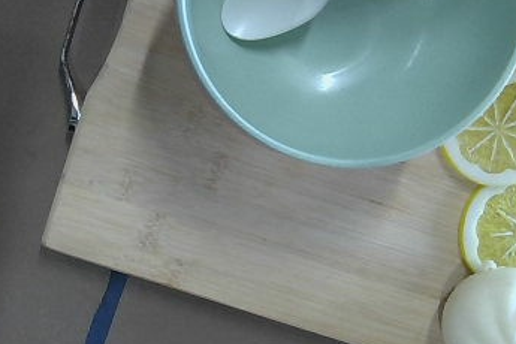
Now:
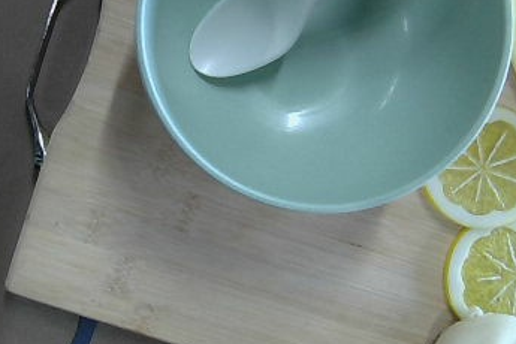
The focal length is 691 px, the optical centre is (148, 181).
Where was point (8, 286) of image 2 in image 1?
[44, 242]
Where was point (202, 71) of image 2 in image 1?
[234, 34]
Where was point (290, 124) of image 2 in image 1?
[318, 85]
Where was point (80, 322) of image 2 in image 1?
[111, 276]
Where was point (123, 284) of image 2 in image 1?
[154, 240]
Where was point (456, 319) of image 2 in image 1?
[470, 272]
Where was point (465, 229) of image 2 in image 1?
[481, 187]
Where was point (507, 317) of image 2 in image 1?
out of view
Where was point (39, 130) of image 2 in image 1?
[74, 92]
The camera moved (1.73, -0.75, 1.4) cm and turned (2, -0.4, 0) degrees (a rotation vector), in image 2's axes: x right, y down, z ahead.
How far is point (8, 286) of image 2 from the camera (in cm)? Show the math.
Match in image 1: (44, 242)
Lens distortion: small
Corrected for the turn = (44, 242) rotated by (-2, 0.4, 0) degrees = (49, 266)
Disparity in x = 49 - 8 = 41 px
Pixels from centre = 49 - 148 = -99 px
Depth = (focal length · move right - pixels from centre · move ahead) / disparity = (691 · 1.73 - (-99) · 1.4) / 41 = (1195.43 - (-138.6)) / 41 = 1334.03 / 41 = 32.5 cm
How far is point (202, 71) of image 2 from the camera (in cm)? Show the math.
Match in image 1: (234, 34)
Lens distortion: small
Corrected for the turn = (234, 34) rotated by (-2, 0.4, 0) degrees = (238, 59)
Disparity in x = 238 - 202 = 36 px
Pixels from centre = 238 - 148 = 90 px
Depth = (focal length · move right - pixels from centre · move ahead) / disparity = (691 · 1.73 - 90 · 1.4) / 36 = (1195.43 - 126) / 36 = 1069.43 / 36 = 29.7 cm
